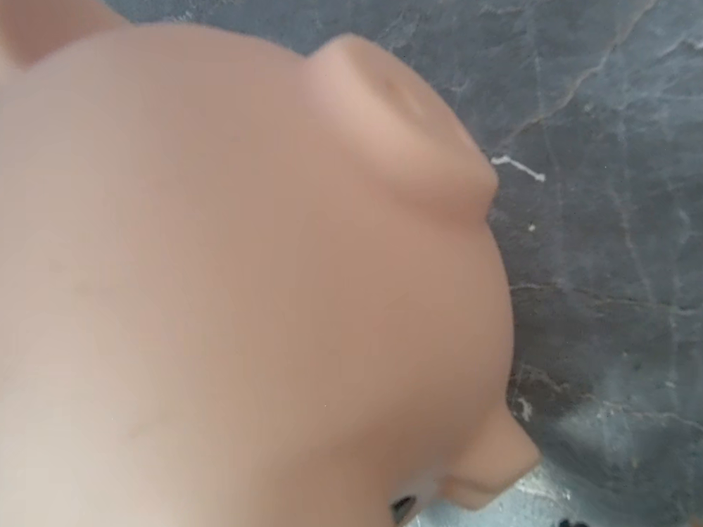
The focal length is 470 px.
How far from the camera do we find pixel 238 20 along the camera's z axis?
18.5cm

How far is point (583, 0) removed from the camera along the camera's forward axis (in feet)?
0.336

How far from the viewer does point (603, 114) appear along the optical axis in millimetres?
100

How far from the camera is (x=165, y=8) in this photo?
0.708 feet

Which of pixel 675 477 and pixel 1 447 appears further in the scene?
pixel 675 477

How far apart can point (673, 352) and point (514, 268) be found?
0.137 ft

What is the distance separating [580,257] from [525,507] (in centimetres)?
6.3

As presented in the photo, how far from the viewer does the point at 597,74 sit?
0.330 feet

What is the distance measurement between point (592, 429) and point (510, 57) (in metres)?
0.089

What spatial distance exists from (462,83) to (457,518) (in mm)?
113

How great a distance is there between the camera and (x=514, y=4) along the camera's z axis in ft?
0.375

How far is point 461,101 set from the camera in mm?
125

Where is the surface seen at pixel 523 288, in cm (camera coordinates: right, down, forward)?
(4.4, 0.6, 11.4)

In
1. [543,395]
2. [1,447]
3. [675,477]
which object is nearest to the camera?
[1,447]

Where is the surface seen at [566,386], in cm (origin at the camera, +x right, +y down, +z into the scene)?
(5.3, 2.8, 10.6)

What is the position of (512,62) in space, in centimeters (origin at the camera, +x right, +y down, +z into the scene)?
(4.1, -4.7, 11.5)

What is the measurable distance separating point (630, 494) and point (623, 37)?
0.098 metres

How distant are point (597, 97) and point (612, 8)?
1.8cm

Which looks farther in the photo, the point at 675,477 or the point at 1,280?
the point at 675,477

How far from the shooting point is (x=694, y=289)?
8.7 cm

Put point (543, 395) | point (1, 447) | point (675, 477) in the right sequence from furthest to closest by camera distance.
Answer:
point (543, 395)
point (675, 477)
point (1, 447)

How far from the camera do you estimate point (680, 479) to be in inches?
3.52
